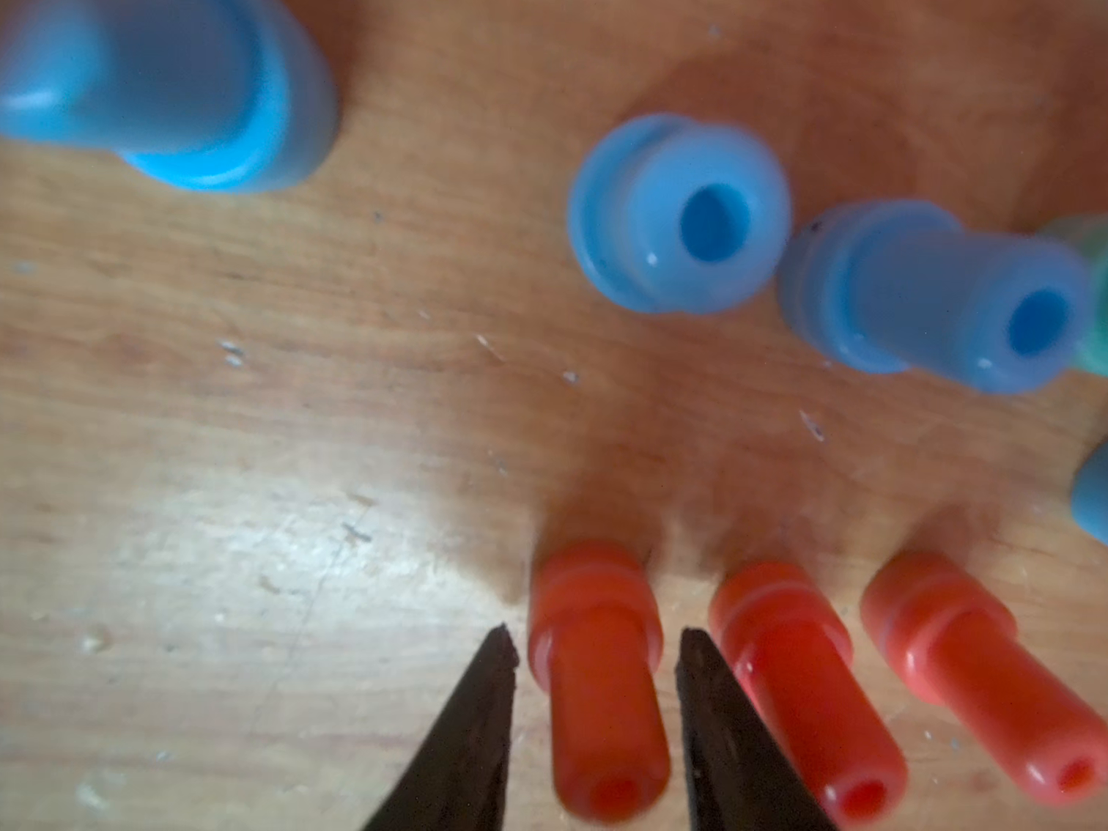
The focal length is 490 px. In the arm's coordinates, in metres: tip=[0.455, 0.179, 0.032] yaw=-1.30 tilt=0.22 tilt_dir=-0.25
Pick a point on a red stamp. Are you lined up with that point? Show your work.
Red stamp: at (607, 711)
Where the gripper would land: (602, 661)
Gap right in the image ≈ -0.002 m
Gap up in the image ≈ 0.009 m (measured in the arm's xy plane; from this camera angle, the point appears below the landing spot)
Image right, in the arm's axes = (cos(yaw), sin(yaw)) = (cos(-1.30), sin(-1.30)) = (0.267, -0.964)
Image up, in the arm's axes = (-sin(yaw), cos(yaw)) = (0.964, 0.267)
Move = gap right * image right + gap up * image up = -0.002 * (0.267, -0.964) + 0.009 * (0.964, 0.267) = (0.008, 0.004) m
New position = tip + move = (0.455, 0.179) + (0.008, 0.004) = (0.463, 0.183) m
Length of the move = sqrt(0.008^2 + 0.004^2) = 0.009 m
Lined up (within 0.02 m)? 0.009 < 0.02, so yes
